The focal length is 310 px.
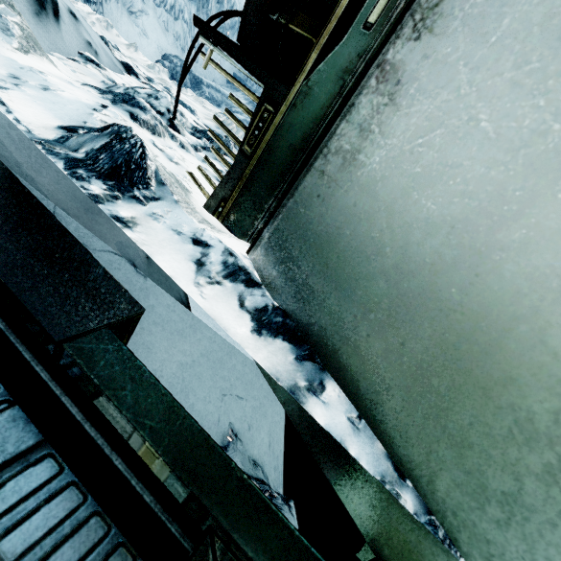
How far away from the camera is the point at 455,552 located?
0.74 metres

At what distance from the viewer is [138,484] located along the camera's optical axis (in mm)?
713

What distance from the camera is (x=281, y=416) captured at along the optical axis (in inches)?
114

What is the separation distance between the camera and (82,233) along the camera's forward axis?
5.09 ft

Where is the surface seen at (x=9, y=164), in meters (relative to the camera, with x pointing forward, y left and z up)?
(1.65, 1.42, 0.61)

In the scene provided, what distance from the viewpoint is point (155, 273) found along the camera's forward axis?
2.73 metres

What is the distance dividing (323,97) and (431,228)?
27.0 inches

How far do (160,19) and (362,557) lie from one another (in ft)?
82.8

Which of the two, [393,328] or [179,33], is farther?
[179,33]

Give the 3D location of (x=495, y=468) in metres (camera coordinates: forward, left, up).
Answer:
(0.70, -0.50, -0.44)

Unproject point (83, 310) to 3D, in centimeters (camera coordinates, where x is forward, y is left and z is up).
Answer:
(97, 61, -9)

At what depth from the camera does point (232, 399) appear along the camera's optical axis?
222cm

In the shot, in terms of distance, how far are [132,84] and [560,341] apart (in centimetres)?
480

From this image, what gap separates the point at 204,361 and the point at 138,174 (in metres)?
1.32

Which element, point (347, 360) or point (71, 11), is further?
point (71, 11)

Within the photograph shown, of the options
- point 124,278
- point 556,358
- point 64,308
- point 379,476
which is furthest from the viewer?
point 124,278

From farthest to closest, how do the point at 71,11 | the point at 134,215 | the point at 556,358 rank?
the point at 71,11
the point at 134,215
the point at 556,358

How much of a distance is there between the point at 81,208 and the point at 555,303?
2502 millimetres

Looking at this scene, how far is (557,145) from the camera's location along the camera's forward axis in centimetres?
65

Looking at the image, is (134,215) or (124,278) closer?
(134,215)

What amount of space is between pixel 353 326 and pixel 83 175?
3.41 feet

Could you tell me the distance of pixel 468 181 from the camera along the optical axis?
0.76 m

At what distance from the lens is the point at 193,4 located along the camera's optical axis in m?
19.5
